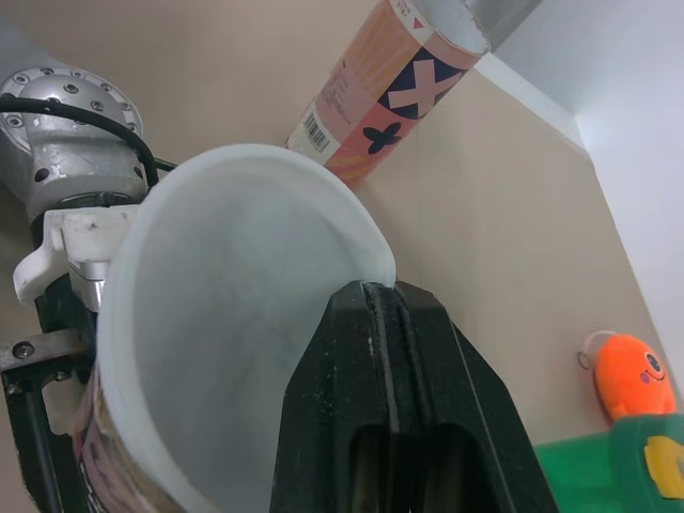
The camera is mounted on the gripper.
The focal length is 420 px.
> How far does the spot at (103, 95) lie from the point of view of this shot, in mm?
196
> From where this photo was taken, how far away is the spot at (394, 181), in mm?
365
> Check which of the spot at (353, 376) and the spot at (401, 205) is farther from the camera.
spot at (401, 205)
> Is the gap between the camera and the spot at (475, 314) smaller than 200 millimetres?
no
